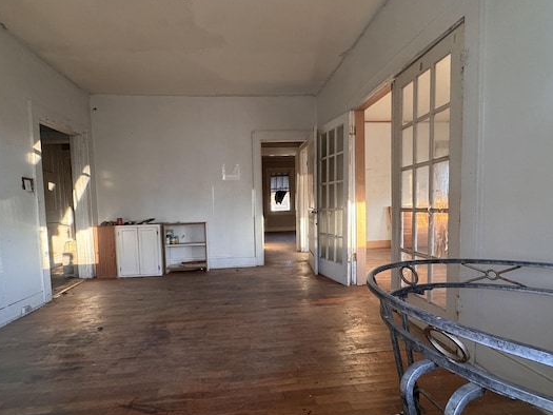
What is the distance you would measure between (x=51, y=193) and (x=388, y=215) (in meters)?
6.51

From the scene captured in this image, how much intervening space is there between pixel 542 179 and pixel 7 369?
3265 mm

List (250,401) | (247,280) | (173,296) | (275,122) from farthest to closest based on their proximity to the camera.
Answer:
(275,122)
(247,280)
(173,296)
(250,401)

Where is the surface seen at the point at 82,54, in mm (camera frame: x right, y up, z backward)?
(-2207, 1730, -3335)

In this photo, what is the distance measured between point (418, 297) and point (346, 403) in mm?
1192

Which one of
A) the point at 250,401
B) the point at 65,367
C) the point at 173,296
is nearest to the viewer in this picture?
the point at 250,401

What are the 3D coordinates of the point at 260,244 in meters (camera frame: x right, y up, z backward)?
(-0.28, -0.64, -4.95)

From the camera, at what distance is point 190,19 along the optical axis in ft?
9.23

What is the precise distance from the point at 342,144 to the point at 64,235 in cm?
453

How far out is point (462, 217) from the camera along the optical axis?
191 cm

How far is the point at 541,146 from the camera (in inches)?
58.0

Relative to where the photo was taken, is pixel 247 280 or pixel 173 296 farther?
pixel 247 280

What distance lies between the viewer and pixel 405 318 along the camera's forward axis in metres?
1.04

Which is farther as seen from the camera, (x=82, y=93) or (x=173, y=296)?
(x=82, y=93)

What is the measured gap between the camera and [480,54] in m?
1.78

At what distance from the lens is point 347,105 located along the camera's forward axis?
373cm

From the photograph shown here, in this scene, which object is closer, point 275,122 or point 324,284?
point 324,284

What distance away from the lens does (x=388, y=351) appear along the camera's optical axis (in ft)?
6.78

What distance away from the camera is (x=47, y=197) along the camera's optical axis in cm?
463

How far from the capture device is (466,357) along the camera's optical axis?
105 cm

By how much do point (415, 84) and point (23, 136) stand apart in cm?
372

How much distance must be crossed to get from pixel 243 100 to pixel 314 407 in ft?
14.5

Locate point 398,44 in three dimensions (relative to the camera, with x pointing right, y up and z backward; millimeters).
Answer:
(994, 1329, -2586)
